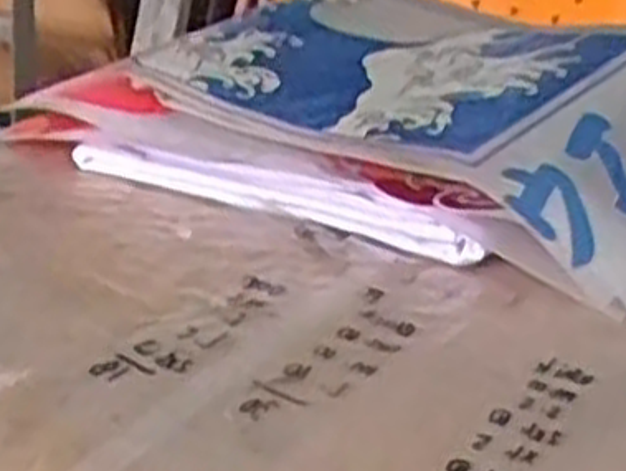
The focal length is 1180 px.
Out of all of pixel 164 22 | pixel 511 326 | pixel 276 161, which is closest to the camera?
pixel 511 326

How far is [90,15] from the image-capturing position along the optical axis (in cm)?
156.0

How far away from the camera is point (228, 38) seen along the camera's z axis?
71.7 cm

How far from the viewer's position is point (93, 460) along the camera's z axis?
43.2 cm

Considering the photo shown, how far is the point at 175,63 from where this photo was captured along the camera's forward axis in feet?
2.233

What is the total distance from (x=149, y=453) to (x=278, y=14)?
402 mm

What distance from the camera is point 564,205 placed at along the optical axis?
0.541m

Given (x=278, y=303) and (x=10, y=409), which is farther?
(x=278, y=303)

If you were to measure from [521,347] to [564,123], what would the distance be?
0.434 feet

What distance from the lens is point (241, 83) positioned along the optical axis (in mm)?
659

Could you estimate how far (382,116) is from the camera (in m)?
0.611

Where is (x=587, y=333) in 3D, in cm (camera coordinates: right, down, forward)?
(12.6, 4.5, 53.2)

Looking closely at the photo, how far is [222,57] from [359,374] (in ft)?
0.870

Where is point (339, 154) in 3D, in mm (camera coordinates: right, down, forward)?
(14, -42, 609)

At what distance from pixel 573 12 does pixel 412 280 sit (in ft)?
2.664

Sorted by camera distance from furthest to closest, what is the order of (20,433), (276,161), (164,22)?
(164,22)
(276,161)
(20,433)

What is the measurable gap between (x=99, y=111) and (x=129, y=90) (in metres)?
0.022

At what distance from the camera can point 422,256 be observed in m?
0.603

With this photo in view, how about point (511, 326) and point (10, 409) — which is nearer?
point (10, 409)

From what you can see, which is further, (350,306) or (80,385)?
(350,306)

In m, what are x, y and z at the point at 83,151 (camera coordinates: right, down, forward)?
(-0.133, -0.049, 0.702)

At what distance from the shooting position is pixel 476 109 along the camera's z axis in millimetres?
605

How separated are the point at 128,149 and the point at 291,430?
11.10 inches
